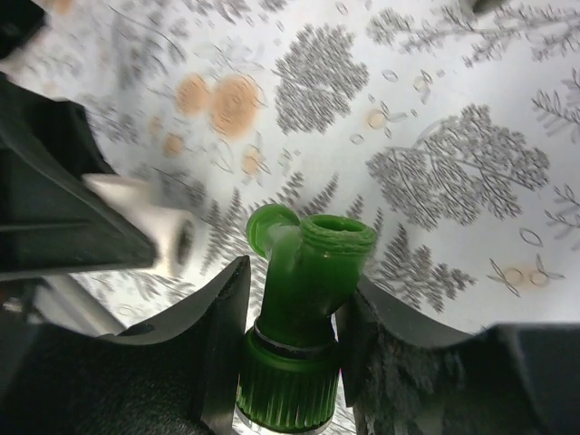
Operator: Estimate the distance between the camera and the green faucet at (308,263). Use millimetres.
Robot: Looking through the camera, the green faucet at (308,263) is about 101 mm away.
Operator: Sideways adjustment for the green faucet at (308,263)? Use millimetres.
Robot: With respect to the gripper tips, the lateral displacement of the green faucet at (308,263) is 5 mm right.
